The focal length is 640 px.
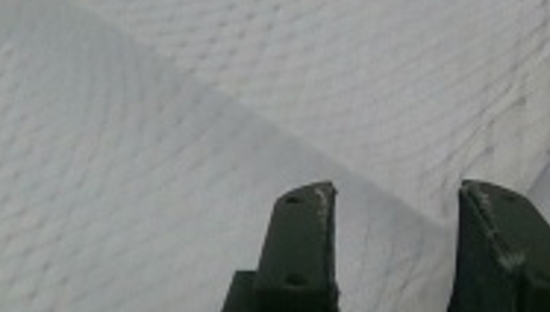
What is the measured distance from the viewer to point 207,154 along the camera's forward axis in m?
0.158

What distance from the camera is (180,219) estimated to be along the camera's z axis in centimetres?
15.2

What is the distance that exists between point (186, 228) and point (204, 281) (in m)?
0.021

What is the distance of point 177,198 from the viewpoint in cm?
15.5

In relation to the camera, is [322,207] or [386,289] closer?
[322,207]

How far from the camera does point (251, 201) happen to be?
0.477ft

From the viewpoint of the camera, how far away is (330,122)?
5.99 inches

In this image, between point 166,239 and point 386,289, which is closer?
point 386,289

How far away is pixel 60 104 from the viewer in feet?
0.592

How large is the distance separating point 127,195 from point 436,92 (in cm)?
7.8

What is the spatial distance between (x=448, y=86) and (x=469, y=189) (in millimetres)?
59

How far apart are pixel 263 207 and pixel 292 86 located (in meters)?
0.034

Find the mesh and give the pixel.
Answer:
(36, 160)

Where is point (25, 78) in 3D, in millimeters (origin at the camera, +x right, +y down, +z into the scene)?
(-68, -21, 189)

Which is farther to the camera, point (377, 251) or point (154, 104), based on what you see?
point (154, 104)

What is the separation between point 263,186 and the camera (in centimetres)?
14.8

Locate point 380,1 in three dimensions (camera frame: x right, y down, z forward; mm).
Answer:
(28, -40, 168)

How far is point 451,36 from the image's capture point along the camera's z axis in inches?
6.14
